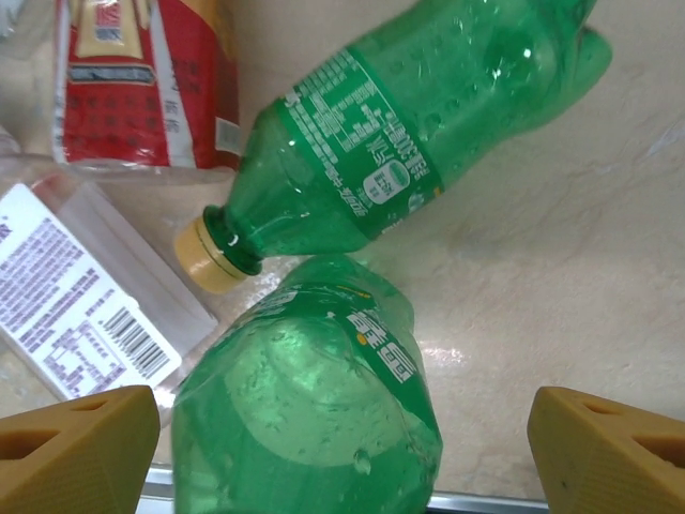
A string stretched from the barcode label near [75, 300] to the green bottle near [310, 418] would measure 13.1 cm.
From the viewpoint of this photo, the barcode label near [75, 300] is 16.5 cm away.
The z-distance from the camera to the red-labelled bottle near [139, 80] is 13.1 cm.
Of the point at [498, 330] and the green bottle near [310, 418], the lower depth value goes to the green bottle near [310, 418].
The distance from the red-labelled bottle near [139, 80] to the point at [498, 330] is 17.2 cm.
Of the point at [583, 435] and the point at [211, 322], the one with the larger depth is the point at [211, 322].
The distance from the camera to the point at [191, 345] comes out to 17.5 cm.
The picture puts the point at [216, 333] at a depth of 20.2 cm.
